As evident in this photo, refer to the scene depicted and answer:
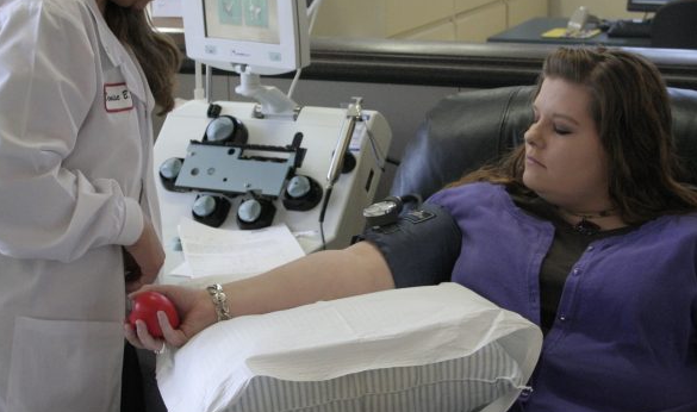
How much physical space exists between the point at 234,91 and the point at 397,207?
93cm

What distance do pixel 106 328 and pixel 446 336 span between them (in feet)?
1.60

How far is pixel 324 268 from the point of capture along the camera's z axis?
5.06ft

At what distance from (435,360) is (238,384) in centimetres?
25

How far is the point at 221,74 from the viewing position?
8.11 feet

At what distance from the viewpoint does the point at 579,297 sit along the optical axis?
1.48 metres

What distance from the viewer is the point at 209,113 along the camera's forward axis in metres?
2.12

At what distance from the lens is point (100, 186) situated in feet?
4.35

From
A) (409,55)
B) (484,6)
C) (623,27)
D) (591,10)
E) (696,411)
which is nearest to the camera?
(696,411)

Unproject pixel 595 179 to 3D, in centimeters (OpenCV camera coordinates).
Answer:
(38, -4, 155)

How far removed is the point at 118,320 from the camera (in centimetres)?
143

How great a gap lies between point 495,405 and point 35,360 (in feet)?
2.06

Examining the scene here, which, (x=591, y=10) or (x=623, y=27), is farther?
(x=591, y=10)

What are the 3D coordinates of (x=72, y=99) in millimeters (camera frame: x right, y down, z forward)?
(-353, -136, 1268)

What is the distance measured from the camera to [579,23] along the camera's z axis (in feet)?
12.7

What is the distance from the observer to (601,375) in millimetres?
1433

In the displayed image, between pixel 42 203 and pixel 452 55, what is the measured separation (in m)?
1.17

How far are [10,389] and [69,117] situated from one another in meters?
0.40

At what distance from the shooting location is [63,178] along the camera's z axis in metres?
1.27

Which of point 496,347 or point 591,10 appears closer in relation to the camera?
point 496,347

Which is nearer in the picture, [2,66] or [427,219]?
[2,66]

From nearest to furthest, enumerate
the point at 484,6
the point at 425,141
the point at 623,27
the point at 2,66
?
1. the point at 2,66
2. the point at 425,141
3. the point at 623,27
4. the point at 484,6

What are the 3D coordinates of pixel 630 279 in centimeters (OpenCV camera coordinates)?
(41, 11, 146)
